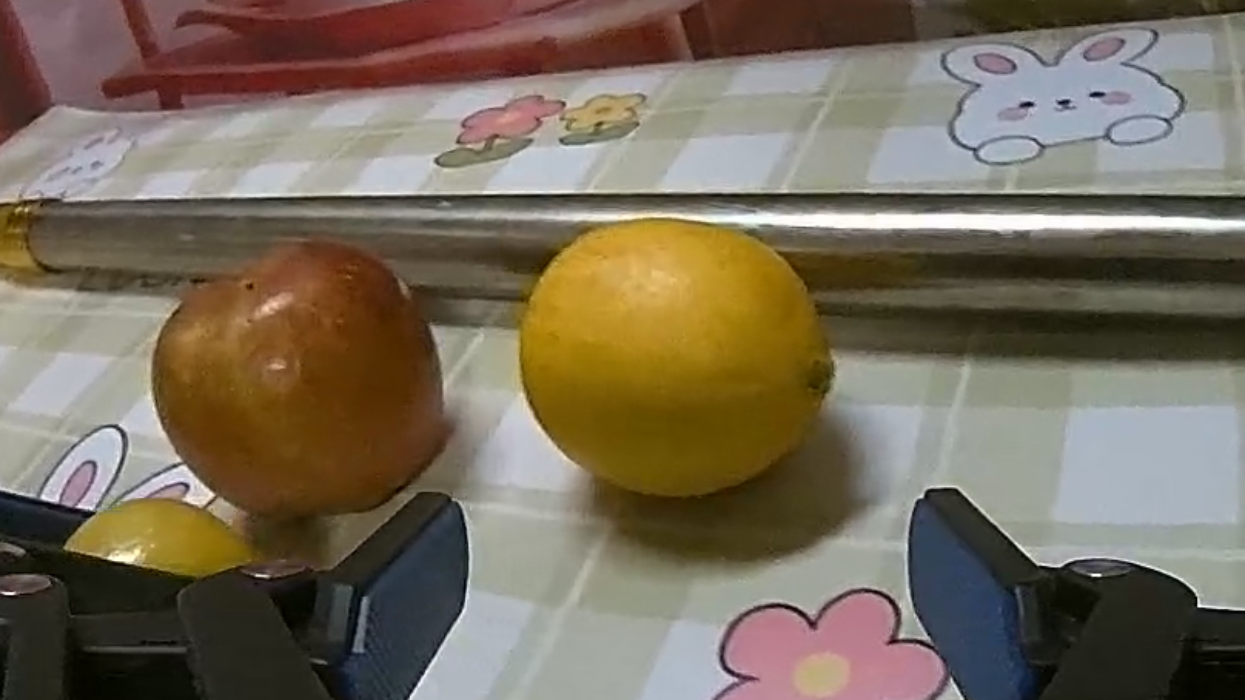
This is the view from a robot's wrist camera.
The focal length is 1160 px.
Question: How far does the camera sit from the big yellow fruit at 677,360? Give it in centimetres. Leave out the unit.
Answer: 20.8

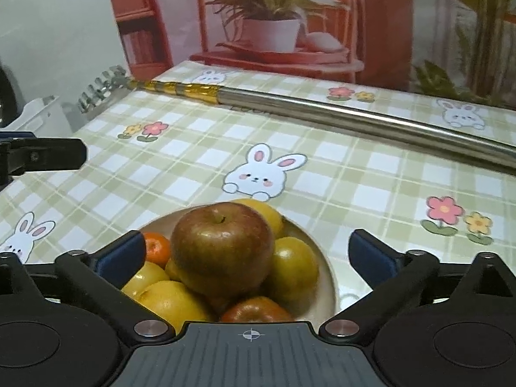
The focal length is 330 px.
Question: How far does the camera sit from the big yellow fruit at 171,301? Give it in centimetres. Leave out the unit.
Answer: 18.2

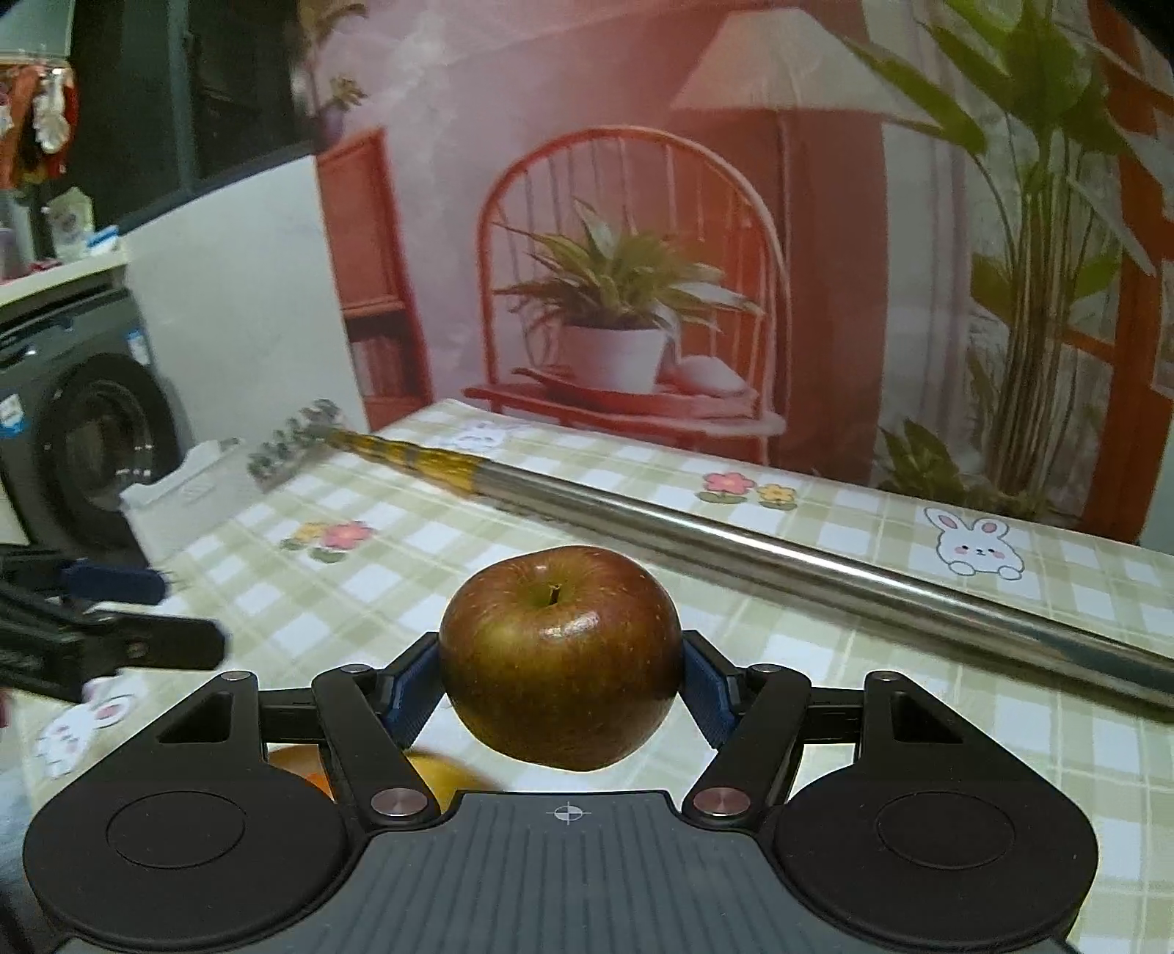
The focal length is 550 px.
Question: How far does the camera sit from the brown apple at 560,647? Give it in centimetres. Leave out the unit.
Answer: 9.9

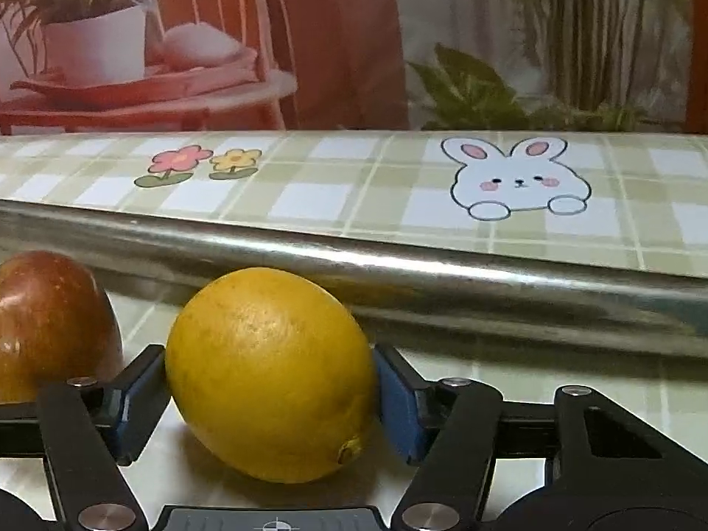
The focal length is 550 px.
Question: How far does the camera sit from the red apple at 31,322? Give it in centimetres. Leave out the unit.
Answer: 15.1

